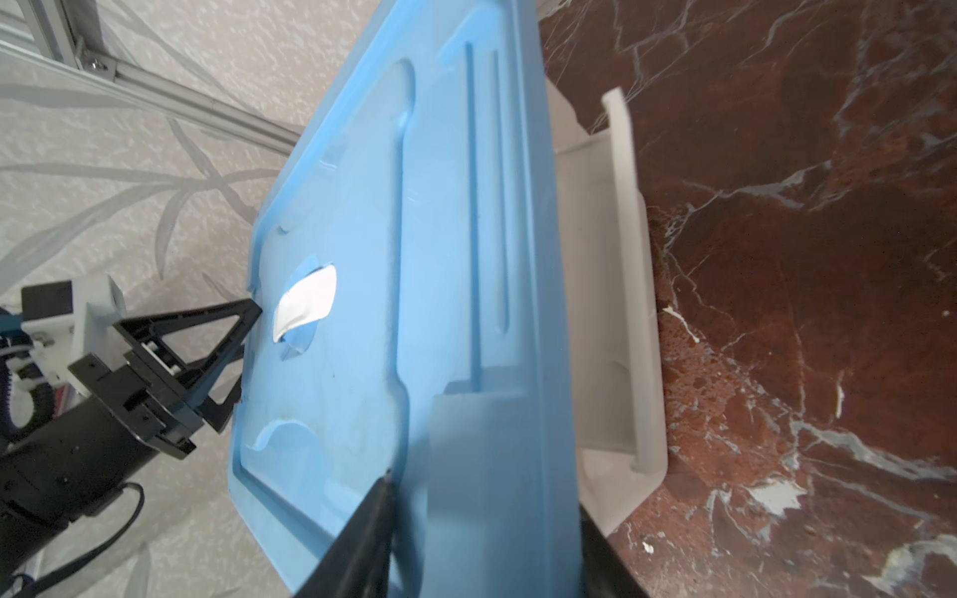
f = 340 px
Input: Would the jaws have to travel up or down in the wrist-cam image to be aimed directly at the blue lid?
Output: Go up.
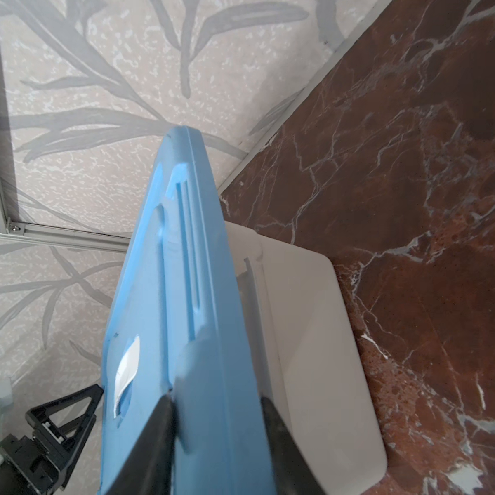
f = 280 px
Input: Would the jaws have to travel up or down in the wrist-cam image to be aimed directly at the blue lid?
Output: Go up.
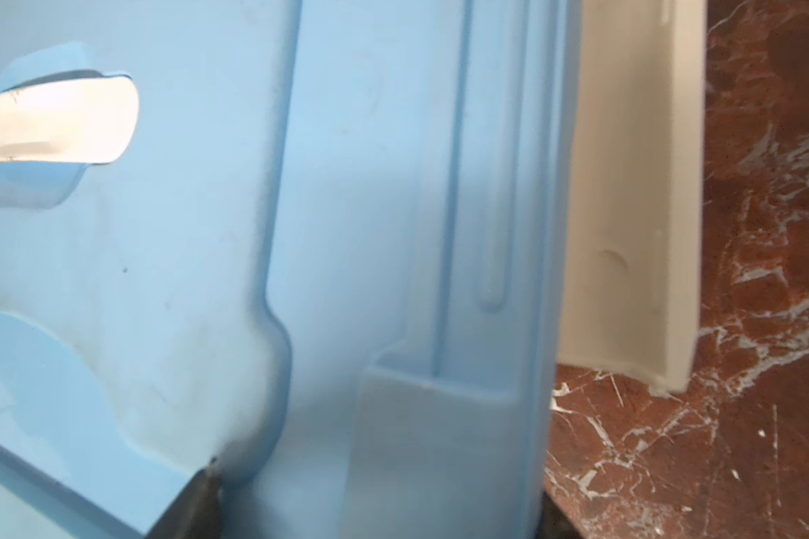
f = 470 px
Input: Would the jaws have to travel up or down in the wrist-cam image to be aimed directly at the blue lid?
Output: Go up.
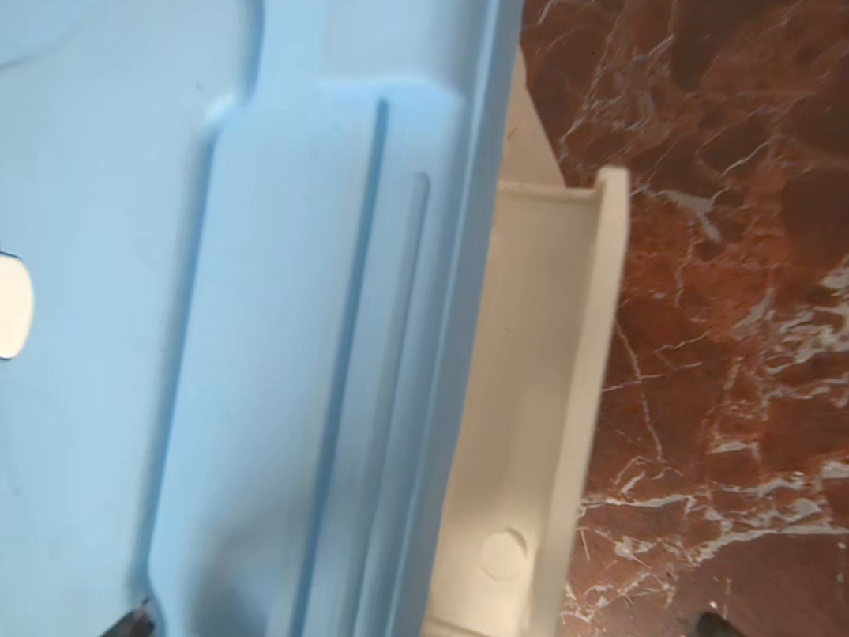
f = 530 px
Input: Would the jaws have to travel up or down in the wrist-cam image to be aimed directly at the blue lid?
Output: Go up.
